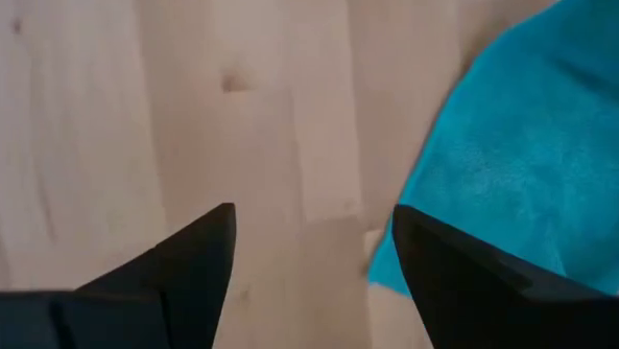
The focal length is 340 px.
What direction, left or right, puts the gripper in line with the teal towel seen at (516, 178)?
right
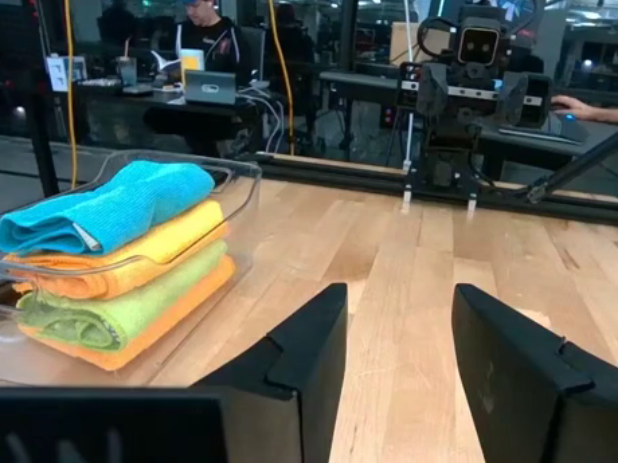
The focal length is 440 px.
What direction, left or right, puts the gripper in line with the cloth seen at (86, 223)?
left
